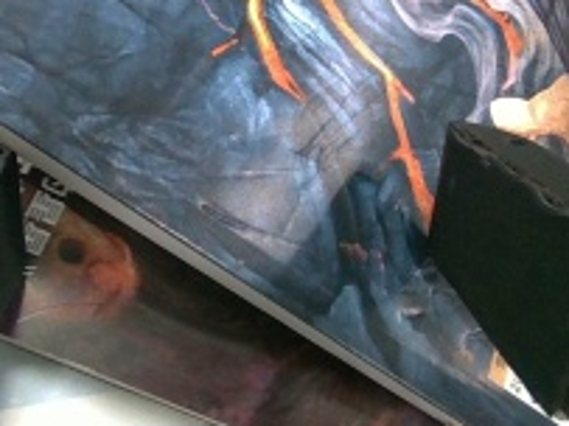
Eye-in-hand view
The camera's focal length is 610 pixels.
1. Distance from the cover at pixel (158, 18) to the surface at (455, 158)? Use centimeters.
4.8
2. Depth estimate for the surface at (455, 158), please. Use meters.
0.093
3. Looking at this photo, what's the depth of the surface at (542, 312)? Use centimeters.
8.1
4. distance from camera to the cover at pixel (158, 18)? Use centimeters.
8.4
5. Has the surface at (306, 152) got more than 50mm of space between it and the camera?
Yep.
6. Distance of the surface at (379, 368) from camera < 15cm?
Yep.
